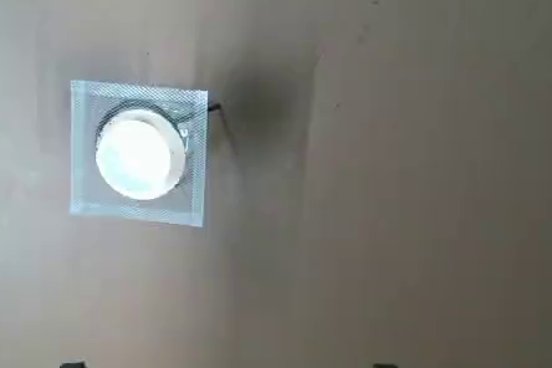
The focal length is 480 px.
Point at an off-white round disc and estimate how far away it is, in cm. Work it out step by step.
Position in the image: (141, 158)
Opposite edges: (140, 110), (140, 199)
Span in the image = 199 - 110 = 89 px
Physical span ≈ 8.0 cm
Depth = focal length · physical span / span in the image = 480 · 8.0 / 89 = 43.1 cm
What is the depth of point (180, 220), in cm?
45.7
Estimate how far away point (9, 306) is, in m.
0.634
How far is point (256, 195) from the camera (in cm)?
58.2
